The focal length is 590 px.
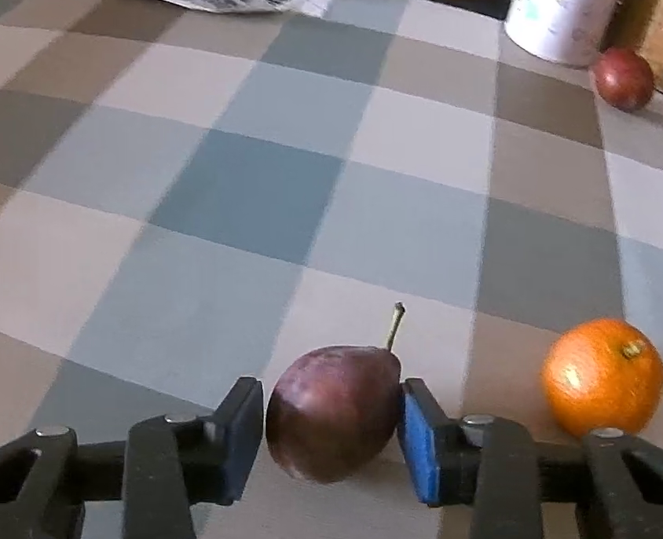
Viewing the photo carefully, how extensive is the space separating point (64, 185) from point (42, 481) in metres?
0.176

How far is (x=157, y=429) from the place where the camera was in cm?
9.6

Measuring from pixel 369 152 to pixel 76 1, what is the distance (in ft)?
0.771

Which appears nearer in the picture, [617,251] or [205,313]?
[205,313]

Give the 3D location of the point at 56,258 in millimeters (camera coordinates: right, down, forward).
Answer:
(-102, -4, 201)

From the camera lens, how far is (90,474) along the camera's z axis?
0.092 m

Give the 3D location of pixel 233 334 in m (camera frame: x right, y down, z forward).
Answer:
(-0.032, 0.021, 0.190)

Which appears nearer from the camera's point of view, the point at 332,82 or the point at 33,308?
the point at 33,308

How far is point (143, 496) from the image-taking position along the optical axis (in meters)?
0.074

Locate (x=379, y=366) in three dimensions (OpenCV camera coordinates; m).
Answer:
(0.012, 0.024, 0.143)

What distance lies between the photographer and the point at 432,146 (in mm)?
263

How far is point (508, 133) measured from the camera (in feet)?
0.913

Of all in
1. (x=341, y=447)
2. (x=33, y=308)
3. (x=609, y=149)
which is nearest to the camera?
(x=341, y=447)

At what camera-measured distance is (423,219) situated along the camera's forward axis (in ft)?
0.763

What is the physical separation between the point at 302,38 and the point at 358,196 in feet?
0.428

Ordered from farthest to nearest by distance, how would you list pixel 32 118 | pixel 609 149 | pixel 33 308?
pixel 609 149, pixel 32 118, pixel 33 308

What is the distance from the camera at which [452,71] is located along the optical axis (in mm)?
310

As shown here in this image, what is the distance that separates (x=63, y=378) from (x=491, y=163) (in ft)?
0.661

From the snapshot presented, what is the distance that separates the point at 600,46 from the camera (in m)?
0.333

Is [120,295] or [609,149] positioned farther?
[609,149]

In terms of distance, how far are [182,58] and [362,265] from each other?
0.538 ft

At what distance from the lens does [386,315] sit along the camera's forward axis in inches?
7.90

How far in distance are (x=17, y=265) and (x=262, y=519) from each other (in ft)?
0.422
